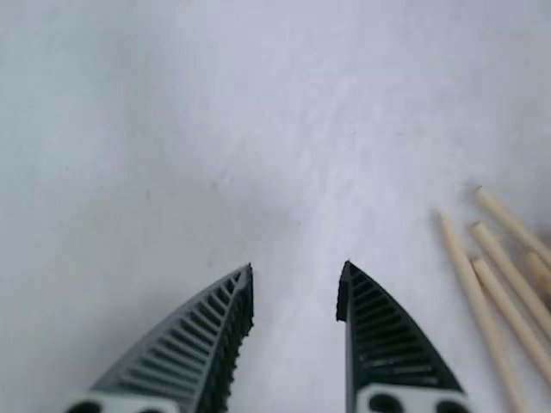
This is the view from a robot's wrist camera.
(1) Can you tell me whether the spot at pixel [209, 374] or the spot at pixel [308, 171] is closer to the camera?
Solution: The spot at pixel [209, 374].
(2) How far off is the spot at pixel [320, 210] from whoever took this picture? In m, please.
Solution: 0.171 m.
(3) What's the camera's distance to the spot at pixel [91, 268]? In m, please.
Solution: 0.186 m.
(4) Am I right that the spot at pixel [233, 275] is closer to the camera than the spot at pixel [294, 206], or not? Write 1 for yes and 0 for no.
Solution: 1
(5) For this image, determine the depth of the spot at pixel [225, 245]. In m, please.
Solution: 0.176 m.
